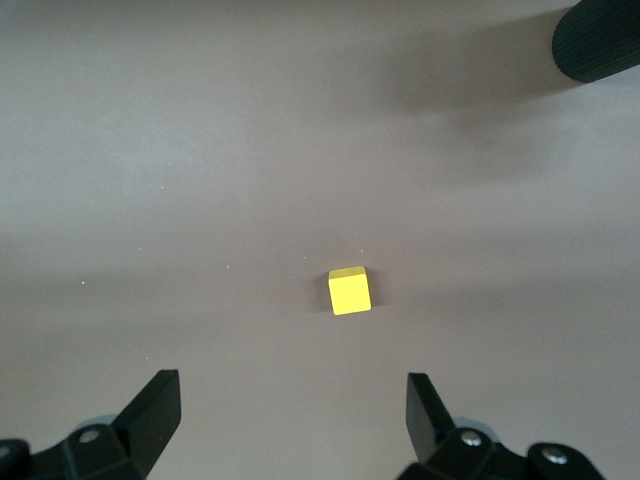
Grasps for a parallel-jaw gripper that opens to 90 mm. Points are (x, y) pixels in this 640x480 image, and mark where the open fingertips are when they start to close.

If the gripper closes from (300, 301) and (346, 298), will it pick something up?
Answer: No

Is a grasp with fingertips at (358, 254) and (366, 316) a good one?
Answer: Yes

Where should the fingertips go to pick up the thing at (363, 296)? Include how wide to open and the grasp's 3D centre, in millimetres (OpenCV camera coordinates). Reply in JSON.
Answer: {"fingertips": [[324, 292], [375, 283]], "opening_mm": 69, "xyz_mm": [37, 63, 525]}

